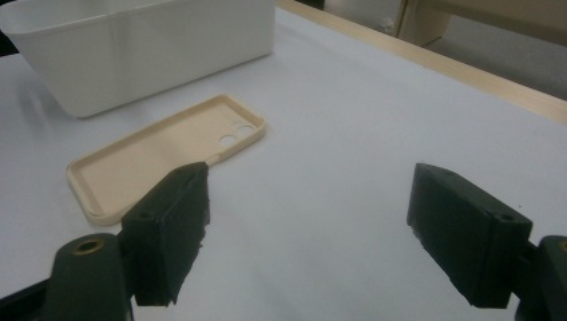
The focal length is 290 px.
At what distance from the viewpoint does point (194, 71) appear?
345mm

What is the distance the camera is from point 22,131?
0.294 m

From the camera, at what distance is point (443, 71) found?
0.413 m

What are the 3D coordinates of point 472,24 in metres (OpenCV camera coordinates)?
(1.445, -1.034, 2.196)

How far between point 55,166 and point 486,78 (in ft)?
1.711

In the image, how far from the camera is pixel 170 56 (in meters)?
0.318

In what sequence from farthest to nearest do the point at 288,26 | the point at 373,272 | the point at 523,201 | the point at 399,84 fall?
the point at 288,26 > the point at 399,84 > the point at 523,201 > the point at 373,272

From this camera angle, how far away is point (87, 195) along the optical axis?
0.771ft

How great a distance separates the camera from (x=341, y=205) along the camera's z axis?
0.751 feet

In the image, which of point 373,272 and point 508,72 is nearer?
point 373,272

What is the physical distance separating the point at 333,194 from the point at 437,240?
156 millimetres

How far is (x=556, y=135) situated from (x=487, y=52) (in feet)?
6.685

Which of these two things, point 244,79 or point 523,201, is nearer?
point 523,201

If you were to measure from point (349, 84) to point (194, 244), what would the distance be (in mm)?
311

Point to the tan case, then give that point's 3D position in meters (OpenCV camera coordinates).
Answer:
(167,150), at (-0.108, -0.009, 0.271)

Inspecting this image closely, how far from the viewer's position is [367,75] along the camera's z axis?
367 millimetres

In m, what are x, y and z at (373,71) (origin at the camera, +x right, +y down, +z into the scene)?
(0.117, -0.115, 0.373)

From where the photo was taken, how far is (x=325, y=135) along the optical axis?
11.31 inches
